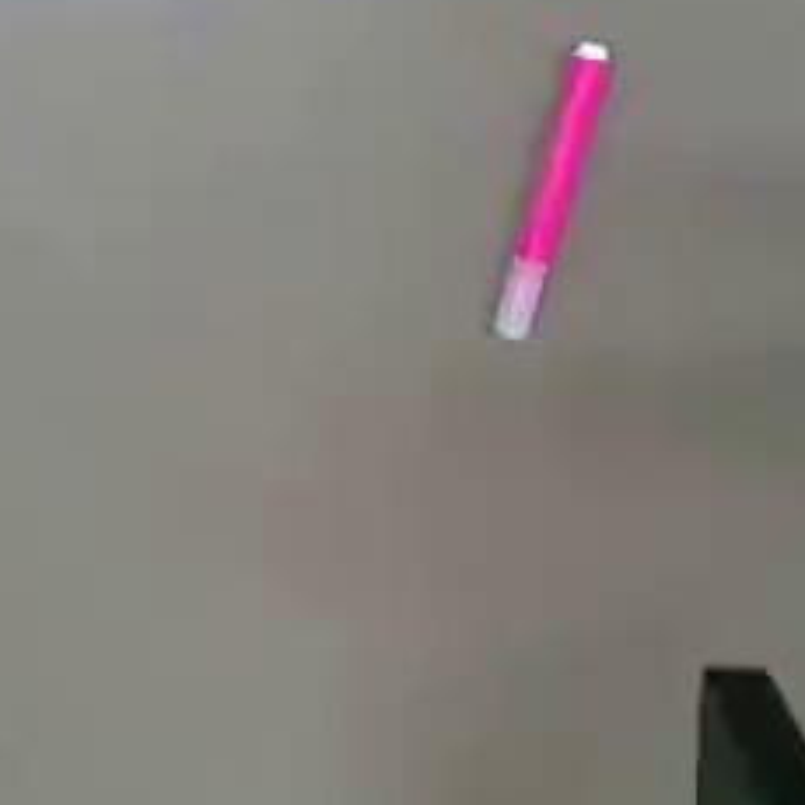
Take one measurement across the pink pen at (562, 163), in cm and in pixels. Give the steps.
Physical size ≈ 13.3 cm
Edge pixels: (511, 337), (597, 45)
Apparent size = √((597 - 511)² + (337 - 45)²) = 304 px
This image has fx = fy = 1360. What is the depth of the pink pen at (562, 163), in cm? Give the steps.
Depth = focal length · physical size / apparent size = 1360 · 13.3 / 304 = 59.5 cm
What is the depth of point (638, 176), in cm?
59.9
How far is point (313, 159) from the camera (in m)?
0.60
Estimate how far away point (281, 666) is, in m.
0.64
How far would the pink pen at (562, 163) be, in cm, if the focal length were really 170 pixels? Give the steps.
Depth = focal length · physical size / apparent size = 170 · 13.3 / 304 = 7.4 cm
